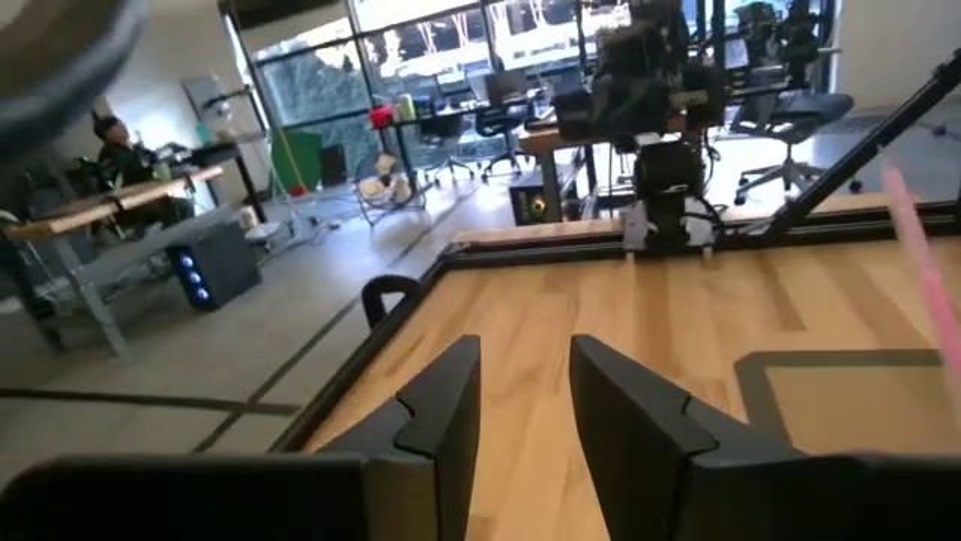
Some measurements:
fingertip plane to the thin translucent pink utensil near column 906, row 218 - 125 mm
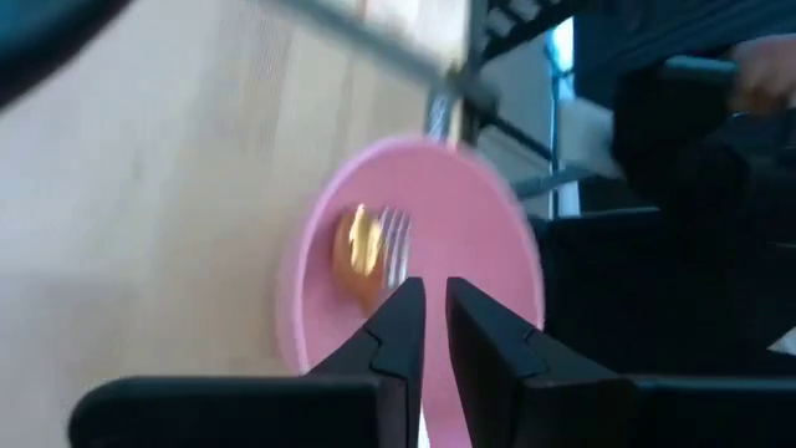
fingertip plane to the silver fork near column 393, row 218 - 129 mm
